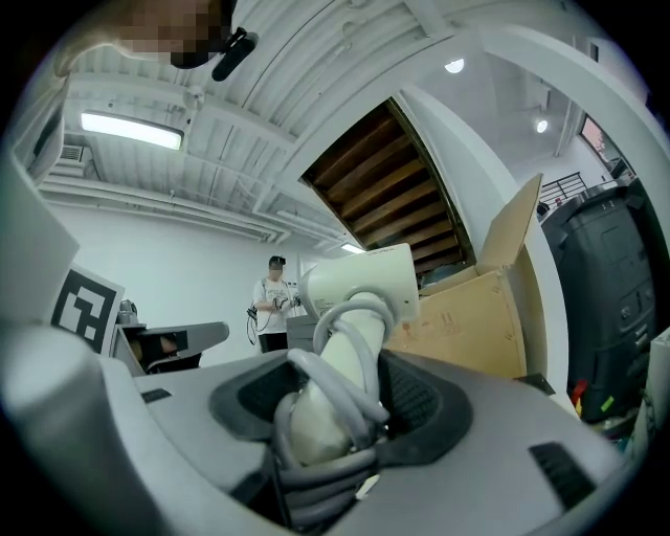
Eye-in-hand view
Input: How far is the spot at pixel (193, 240) from me, looking through this camera? Round it.
Output: Roughly 1.7 meters.
Input: please estimate depth for the spot at pixel (306, 345)
Round it.
Output: Roughly 1.0 meters.
Input: For the spot at pixel (313, 243) and the spot at pixel (474, 289), which is farther from the camera?
Output: The spot at pixel (313, 243).
Input: How far is the spot at pixel (446, 359) located from the spot at pixel (313, 243)? Round it.
Output: Roughly 3.3 meters.
Input: Am I right that the spot at pixel (269, 258) is closer to the camera than the spot at pixel (252, 291), or not?
Output: No.
Input: Where along the depth axis is the spot at pixel (446, 359), counting from the camera? Round it.
Output: Roughly 0.4 meters.
